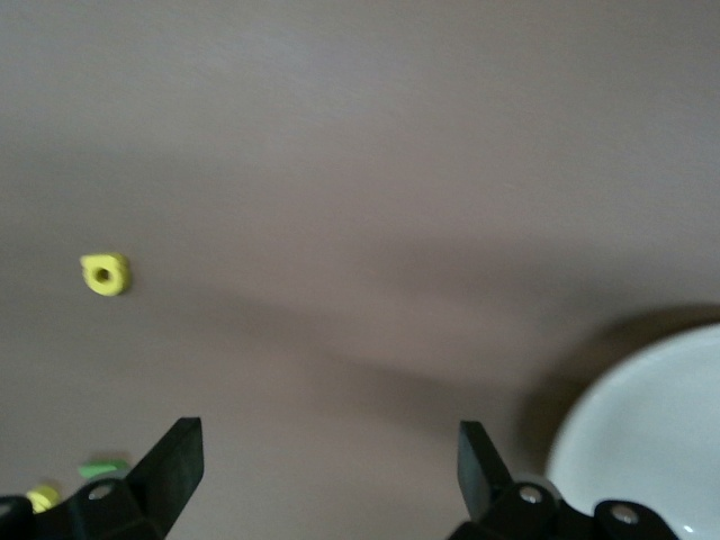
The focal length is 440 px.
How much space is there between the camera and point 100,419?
30.4 centimetres

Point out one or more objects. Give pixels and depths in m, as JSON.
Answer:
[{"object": "beige plate", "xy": [664, 416], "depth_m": 0.240}]

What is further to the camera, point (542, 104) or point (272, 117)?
point (272, 117)

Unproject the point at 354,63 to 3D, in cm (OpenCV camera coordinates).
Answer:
(-0.4, -10.8, 22.6)

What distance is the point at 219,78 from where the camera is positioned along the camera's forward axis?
23.7cm

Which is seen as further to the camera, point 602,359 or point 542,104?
point 602,359

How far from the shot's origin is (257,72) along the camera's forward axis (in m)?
0.234

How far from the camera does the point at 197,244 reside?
0.859ft

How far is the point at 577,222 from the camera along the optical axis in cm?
22.8

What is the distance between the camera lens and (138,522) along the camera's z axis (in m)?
0.091

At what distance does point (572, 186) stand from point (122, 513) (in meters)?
0.229

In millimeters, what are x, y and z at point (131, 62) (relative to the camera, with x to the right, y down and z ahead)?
(-130, -118, 242)

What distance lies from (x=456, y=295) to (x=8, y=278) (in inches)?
11.47

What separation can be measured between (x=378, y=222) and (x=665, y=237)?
150 millimetres

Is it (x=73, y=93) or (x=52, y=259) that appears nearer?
(x=73, y=93)

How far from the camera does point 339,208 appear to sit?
24.5 cm

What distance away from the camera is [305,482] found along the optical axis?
0.291 metres

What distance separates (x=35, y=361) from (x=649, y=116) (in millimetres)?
404
